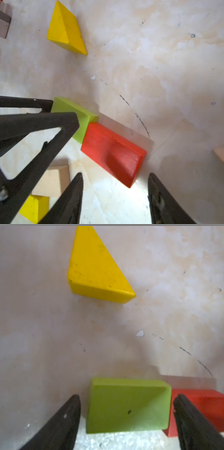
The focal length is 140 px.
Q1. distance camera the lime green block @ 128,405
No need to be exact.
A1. The depth is 10cm.

